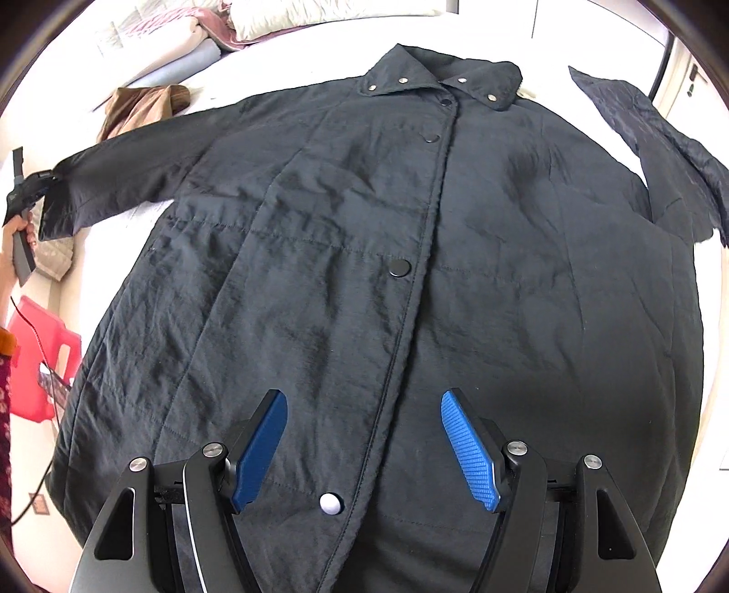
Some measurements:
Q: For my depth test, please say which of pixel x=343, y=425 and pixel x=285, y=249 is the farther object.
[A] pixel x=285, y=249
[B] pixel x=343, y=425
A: [A]
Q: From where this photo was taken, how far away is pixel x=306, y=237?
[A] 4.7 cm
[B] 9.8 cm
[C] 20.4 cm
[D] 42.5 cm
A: [C]
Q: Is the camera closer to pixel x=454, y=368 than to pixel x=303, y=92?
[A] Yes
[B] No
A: [A]
